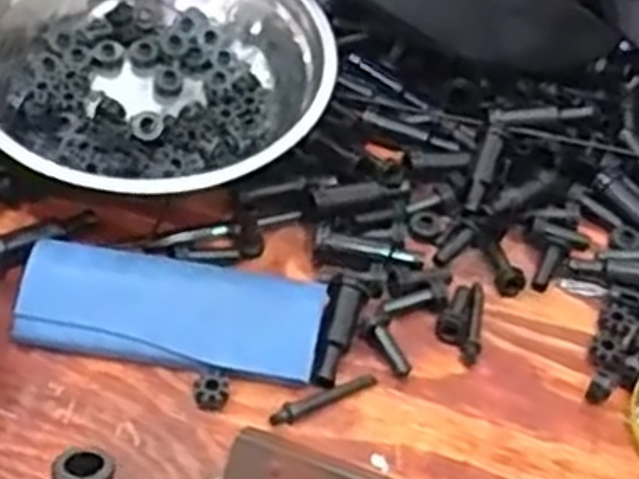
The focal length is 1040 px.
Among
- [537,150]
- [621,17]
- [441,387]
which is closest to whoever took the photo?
[441,387]

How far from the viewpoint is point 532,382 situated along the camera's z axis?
585 mm

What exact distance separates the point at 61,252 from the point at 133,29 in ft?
0.632

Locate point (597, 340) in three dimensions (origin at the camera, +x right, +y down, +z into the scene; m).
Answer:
(0.158, 0.057, 0.596)

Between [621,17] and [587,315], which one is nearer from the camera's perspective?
[587,315]

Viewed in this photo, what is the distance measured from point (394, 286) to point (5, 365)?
0.219m

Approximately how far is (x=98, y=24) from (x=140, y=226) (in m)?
0.158

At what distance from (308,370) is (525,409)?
121 millimetres

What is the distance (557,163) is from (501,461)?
21.0 cm

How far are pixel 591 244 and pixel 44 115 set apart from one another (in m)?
0.346

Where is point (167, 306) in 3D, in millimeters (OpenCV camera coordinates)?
(-83, 36, 572)

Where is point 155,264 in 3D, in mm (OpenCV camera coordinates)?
(-91, 14, 582)

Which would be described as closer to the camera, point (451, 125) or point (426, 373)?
point (426, 373)

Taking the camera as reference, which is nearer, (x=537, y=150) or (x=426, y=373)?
(x=426, y=373)

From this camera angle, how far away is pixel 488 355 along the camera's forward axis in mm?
593

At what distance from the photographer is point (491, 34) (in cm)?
71.0

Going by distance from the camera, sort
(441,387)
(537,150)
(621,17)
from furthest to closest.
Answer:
(621,17), (537,150), (441,387)

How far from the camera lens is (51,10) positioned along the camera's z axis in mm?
693

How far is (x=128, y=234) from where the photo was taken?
62.7 cm

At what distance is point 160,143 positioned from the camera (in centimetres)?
62.9

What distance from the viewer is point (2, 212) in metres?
0.632

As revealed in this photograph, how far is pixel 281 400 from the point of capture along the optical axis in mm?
554

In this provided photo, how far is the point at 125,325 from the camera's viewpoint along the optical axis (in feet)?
1.855
